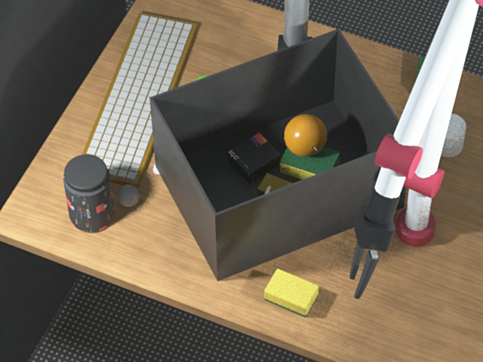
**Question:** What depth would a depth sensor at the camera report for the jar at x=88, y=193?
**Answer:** 3.12 m.

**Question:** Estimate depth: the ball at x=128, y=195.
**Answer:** 3.23 m.

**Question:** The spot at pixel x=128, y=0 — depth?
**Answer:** 4.65 m.

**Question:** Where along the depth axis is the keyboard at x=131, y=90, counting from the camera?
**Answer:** 3.41 m.

